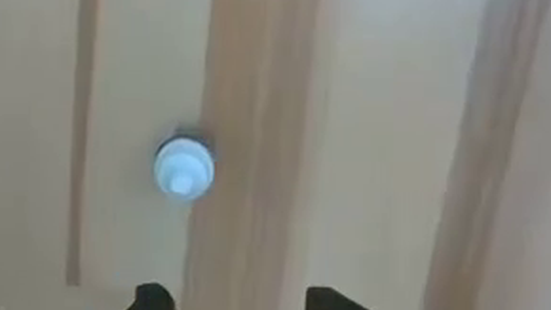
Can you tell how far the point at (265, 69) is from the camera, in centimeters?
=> Around 21.8 cm
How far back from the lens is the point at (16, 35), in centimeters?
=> Around 20.6 cm
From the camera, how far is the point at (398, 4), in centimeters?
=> Around 21.9 cm
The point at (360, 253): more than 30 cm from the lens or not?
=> No
